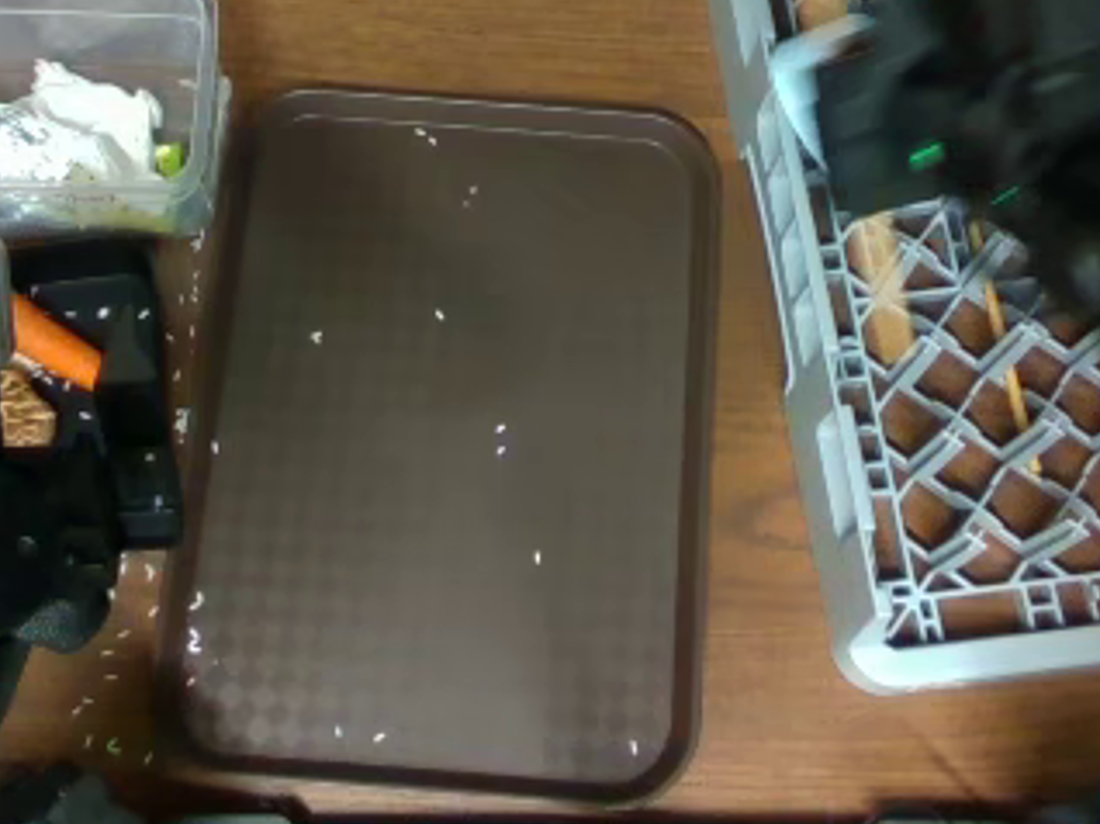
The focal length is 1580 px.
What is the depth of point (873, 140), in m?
0.617
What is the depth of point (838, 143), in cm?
61.5
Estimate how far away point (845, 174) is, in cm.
61.9
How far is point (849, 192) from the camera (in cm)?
62.2
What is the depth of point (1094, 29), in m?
0.486
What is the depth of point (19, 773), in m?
0.720
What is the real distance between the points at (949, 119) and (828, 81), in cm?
5.9
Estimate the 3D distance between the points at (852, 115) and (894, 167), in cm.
2.6
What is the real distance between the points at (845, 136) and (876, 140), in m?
0.013
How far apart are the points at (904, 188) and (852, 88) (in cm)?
4.8
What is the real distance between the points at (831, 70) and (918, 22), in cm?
5.1
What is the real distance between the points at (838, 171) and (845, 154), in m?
0.007
